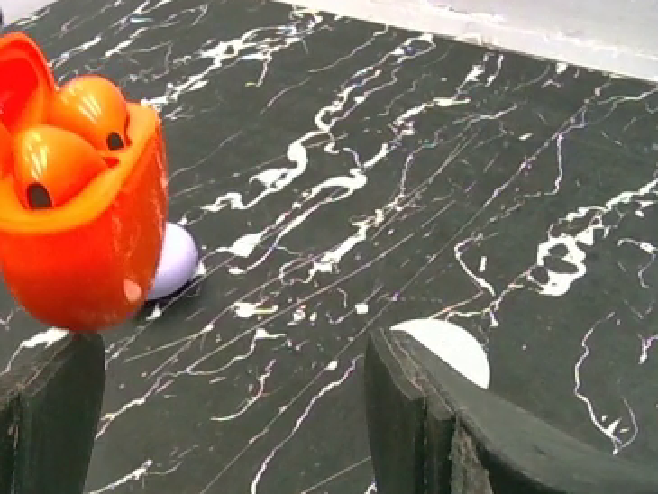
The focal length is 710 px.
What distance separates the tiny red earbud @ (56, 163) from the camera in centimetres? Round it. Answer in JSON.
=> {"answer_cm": 11}
